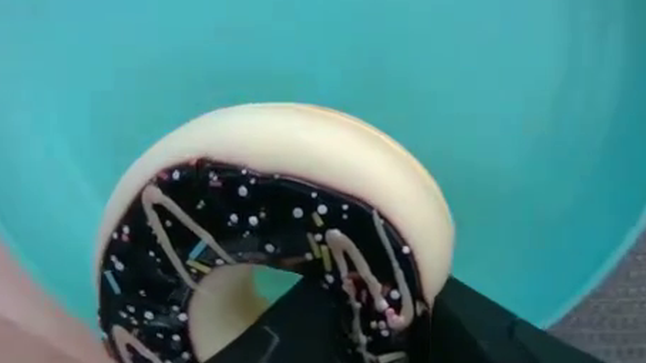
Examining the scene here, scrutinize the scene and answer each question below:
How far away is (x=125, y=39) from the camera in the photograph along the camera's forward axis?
5.75 inches

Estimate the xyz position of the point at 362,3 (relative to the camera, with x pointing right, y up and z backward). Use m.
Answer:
(0.012, 0.053, -0.142)

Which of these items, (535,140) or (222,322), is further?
(535,140)

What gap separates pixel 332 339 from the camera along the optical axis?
80mm

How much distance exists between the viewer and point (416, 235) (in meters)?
0.082

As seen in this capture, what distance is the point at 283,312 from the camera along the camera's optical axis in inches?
3.07

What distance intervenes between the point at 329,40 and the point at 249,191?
77 millimetres

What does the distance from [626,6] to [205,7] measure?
4.93 inches

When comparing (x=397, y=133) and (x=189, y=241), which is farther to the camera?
(x=397, y=133)

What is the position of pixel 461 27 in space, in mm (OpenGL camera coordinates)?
(42, 46, -140)

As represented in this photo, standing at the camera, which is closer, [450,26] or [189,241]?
[189,241]

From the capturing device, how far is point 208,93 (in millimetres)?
147

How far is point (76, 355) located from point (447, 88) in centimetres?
15.1

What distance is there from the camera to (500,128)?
13.9cm

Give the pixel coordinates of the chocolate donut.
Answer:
(269, 274)

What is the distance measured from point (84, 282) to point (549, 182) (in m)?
0.146

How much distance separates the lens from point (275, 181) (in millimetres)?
81

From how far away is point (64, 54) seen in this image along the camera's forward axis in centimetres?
14.7
